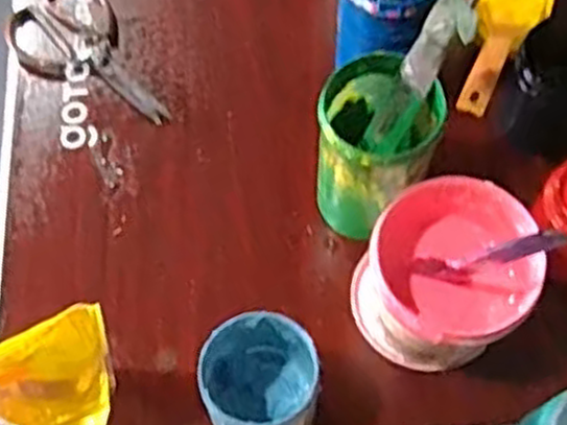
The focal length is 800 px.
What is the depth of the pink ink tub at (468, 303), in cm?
65.4
